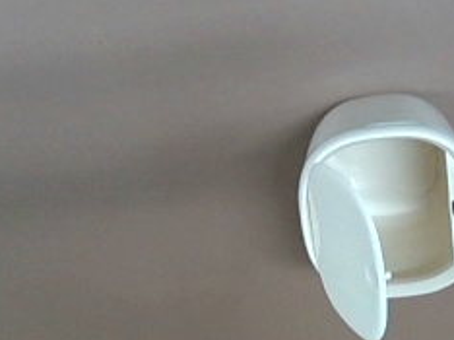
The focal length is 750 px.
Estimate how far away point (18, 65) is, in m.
0.686
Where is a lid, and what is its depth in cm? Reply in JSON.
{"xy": [346, 239], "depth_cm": 53.6}
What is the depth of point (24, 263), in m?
0.728
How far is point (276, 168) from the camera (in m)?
0.691
